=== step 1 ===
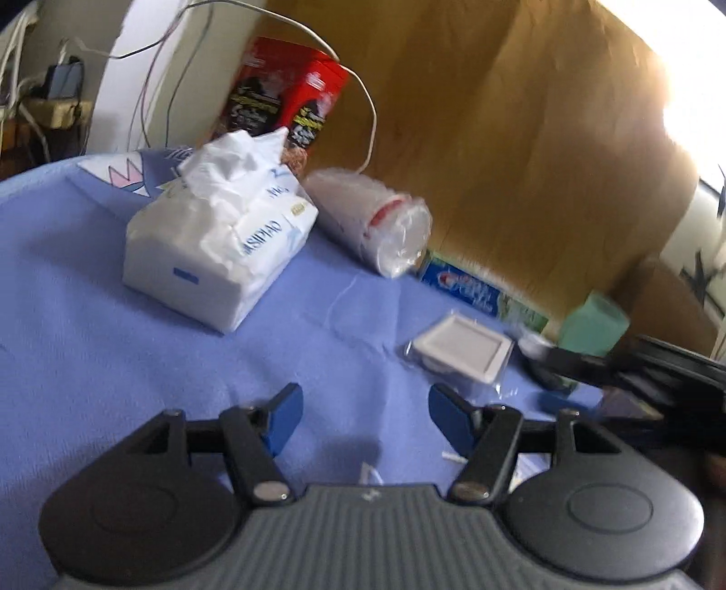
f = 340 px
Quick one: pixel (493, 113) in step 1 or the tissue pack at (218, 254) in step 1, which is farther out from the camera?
pixel (493, 113) in step 1

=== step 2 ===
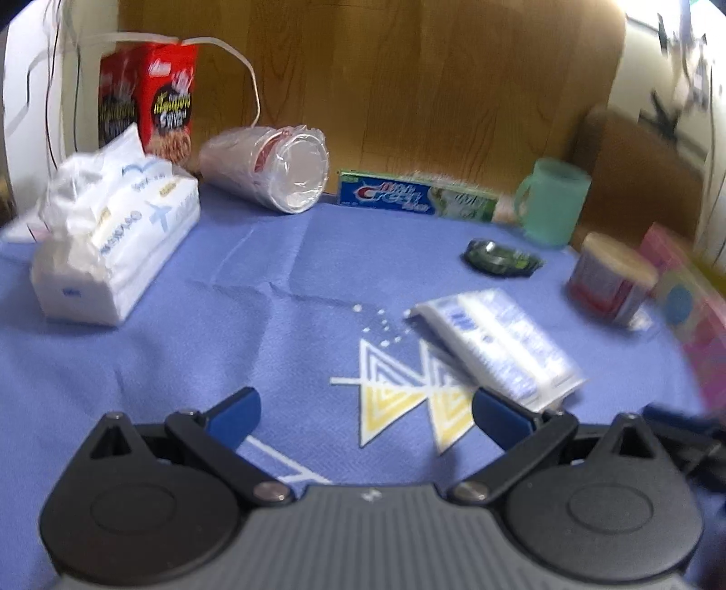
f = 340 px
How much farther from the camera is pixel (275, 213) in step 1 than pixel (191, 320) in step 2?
3.6 cm

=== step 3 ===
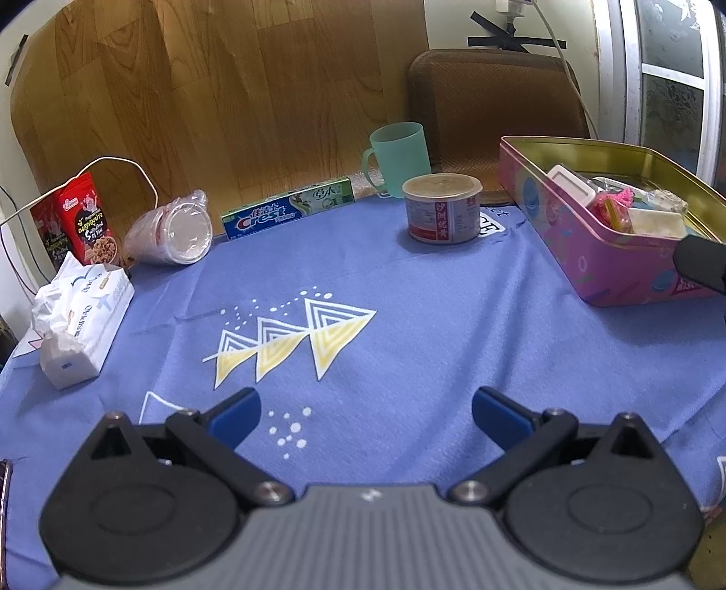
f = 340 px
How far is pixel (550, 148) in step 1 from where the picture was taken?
40.4 cm

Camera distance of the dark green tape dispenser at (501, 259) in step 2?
29.4 cm

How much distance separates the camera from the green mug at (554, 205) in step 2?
37.2 cm

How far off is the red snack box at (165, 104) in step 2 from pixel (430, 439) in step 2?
37.6 cm

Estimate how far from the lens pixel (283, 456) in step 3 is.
18.7 cm

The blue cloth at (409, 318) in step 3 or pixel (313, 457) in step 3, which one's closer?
pixel (313, 457) in step 3

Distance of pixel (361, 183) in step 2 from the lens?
37.6 cm

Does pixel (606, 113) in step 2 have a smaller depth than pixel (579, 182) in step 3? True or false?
false

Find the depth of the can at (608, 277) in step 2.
25.0 cm

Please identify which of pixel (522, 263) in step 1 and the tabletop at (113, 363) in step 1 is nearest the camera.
the tabletop at (113, 363) in step 1

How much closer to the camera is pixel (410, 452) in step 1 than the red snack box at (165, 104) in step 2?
8.3 cm

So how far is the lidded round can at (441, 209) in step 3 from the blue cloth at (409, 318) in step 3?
13.0 cm

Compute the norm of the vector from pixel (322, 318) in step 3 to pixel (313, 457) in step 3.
12.6 cm

